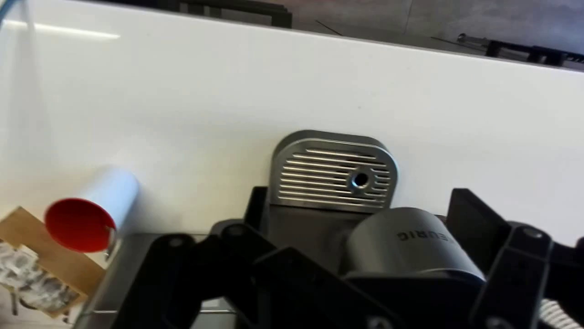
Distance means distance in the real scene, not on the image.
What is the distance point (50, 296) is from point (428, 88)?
0.69 meters

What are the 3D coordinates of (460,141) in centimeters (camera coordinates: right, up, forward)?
(27.1, 4.0, 54.6)

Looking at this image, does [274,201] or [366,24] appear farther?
[366,24]

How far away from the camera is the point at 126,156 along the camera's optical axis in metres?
0.53

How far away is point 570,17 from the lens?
1.35 metres

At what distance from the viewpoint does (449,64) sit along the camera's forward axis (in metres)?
0.49

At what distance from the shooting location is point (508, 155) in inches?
22.18

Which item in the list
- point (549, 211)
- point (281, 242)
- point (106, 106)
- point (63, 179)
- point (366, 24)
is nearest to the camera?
point (281, 242)

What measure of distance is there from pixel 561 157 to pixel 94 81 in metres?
0.75

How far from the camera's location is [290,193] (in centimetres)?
52.9

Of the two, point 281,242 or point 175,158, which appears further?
point 175,158

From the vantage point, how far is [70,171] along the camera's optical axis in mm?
535

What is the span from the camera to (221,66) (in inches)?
18.71

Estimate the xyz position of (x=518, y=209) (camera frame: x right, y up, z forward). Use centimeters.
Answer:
(41.2, -8.1, 61.7)

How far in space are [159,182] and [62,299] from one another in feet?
0.83

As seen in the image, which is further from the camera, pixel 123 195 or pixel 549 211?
pixel 549 211

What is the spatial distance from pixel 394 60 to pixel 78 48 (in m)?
0.44

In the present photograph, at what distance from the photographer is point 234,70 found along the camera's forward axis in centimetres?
47.9

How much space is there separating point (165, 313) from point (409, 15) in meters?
1.45

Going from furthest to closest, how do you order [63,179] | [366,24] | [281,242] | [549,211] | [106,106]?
[366,24] > [549,211] > [63,179] > [106,106] > [281,242]

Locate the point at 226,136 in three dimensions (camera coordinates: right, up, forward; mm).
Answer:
(-105, 46, 523)

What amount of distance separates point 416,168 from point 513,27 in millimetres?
1180

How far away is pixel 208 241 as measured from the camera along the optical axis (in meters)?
0.12
